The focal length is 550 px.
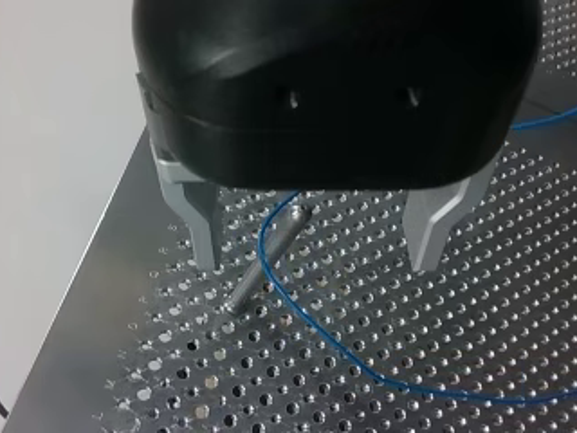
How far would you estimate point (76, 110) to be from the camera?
1.423 ft

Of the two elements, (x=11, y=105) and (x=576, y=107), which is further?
(x=576, y=107)

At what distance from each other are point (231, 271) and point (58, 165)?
0.15 m

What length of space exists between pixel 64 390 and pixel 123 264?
0.09 meters

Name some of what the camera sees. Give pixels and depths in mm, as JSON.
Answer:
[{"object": "slanting metal post", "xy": [273, 255], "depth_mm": 306}, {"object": "perforated table", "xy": [518, 271], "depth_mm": 492}]

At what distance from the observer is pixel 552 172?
0.56 meters

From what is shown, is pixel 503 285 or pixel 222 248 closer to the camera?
pixel 222 248

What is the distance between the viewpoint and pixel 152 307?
38.3 centimetres

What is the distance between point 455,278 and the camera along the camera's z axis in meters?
0.47

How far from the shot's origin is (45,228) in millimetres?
385

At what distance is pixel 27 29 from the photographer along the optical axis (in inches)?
17.85

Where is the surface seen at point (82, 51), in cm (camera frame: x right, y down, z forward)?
(-17.2, -13.8, 46.0)

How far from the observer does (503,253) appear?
1.628ft

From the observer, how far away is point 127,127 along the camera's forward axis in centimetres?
44.1

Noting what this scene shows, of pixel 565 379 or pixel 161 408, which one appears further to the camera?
pixel 565 379

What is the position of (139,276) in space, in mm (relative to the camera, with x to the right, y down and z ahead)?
(-107, 43, 389)

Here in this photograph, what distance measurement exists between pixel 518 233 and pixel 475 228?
0.05 metres

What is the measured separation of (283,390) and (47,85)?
30.0 centimetres
